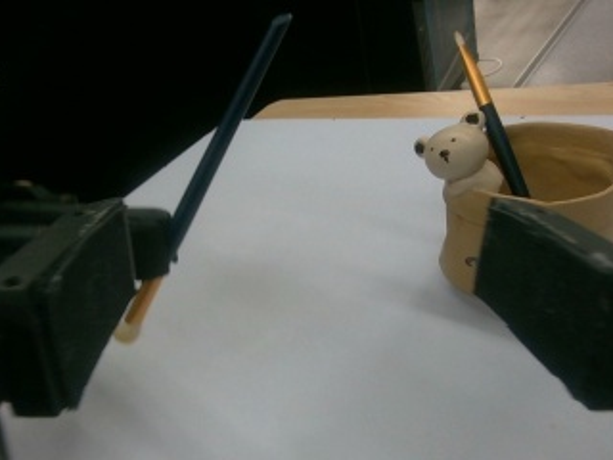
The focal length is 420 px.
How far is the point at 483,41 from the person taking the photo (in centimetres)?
238.7

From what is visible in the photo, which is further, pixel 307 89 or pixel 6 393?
pixel 307 89

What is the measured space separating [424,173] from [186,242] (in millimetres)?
222

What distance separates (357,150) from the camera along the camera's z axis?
0.423 m

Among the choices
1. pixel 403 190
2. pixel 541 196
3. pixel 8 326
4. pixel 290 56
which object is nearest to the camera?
pixel 8 326

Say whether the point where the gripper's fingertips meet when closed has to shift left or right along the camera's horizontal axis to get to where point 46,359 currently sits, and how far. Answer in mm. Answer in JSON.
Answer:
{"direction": "left", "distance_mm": 42}

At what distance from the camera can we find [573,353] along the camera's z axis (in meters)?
0.076

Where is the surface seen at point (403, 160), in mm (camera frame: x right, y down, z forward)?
(86, -63, 382)

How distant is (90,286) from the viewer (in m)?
0.075

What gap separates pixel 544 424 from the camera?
185 millimetres

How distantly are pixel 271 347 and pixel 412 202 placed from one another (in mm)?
158

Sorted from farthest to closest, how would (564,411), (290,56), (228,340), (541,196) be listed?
(290,56), (228,340), (541,196), (564,411)

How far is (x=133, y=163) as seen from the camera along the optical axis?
118.6cm

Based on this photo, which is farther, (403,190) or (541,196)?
(403,190)

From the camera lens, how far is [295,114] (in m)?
0.608

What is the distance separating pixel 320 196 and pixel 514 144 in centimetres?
17.7

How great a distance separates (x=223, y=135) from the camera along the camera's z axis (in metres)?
0.145

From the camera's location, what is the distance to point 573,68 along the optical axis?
5.934ft

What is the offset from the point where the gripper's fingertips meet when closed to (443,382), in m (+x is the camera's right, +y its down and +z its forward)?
(0.067, 0.069, 0.100)

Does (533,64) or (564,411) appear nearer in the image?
(564,411)

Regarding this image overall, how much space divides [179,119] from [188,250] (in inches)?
40.62

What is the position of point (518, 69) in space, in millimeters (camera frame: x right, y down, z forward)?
(964, -733, 1970)

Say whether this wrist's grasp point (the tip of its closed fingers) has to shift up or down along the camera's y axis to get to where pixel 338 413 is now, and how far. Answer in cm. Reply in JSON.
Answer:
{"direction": "down", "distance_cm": 8.8}

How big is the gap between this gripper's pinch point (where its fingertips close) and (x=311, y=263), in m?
0.200

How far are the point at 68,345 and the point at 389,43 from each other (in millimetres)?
1518

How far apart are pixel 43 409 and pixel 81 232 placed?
31 millimetres

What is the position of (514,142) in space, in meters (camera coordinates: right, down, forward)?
(0.111, -0.047, 0.232)
